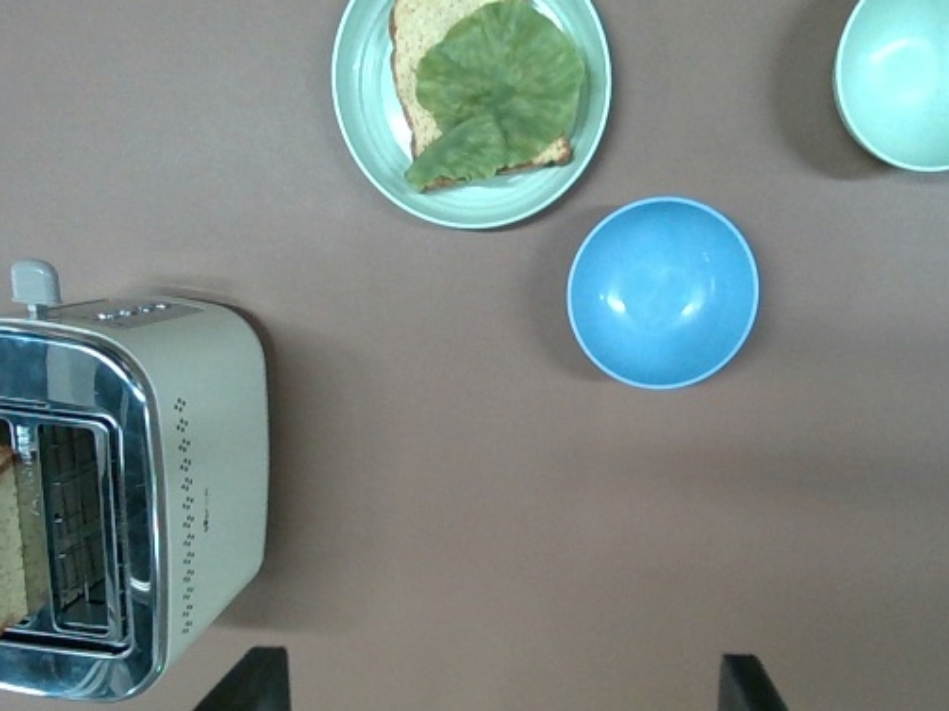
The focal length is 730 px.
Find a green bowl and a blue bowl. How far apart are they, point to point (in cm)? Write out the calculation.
Green bowl: at (946, 46), depth ≈ 50.4 cm
Blue bowl: at (665, 278), depth ≈ 55.0 cm
Difference across the image ≈ 24.4 cm
Depth difference = 55.0 - 50.4 = 4.6 cm
Distance = sqrt(difference across the image^2 + depth difference^2) = sqrt(24.4^2 + 4.6^2) = 24.8 cm
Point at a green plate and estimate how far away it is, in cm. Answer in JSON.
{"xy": [376, 131], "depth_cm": 53.4}
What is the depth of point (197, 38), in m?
0.54
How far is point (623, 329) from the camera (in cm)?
55.7
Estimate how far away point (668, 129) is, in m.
0.54
